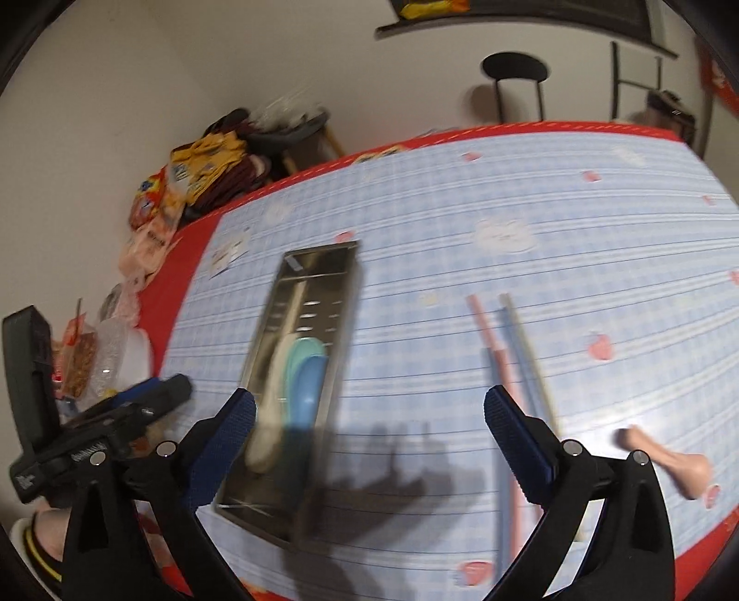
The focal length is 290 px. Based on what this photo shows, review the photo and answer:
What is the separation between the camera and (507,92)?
0.797 metres

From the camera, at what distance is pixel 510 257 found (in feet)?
0.839

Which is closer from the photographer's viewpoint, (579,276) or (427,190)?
(579,276)

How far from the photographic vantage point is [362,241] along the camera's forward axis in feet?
1.106

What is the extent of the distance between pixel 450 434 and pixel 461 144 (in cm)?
40.9

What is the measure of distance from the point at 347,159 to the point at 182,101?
0.910 metres

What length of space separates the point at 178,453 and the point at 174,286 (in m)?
0.533

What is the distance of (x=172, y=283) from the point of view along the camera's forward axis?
48.4cm

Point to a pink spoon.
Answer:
[679, 472]

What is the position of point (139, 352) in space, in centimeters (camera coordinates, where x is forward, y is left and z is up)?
(34.0, 36.3, -7.1)

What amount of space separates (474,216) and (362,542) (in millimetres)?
342

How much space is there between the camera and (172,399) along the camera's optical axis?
136 millimetres

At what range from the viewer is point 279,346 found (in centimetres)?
27.1

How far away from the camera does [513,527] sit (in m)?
0.139

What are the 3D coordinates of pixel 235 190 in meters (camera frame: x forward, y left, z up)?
(0.680, 0.367, 0.323)

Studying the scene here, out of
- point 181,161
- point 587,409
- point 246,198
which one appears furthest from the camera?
point 181,161

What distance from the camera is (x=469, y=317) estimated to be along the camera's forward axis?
0.792ft

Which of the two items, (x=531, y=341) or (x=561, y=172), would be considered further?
(x=561, y=172)
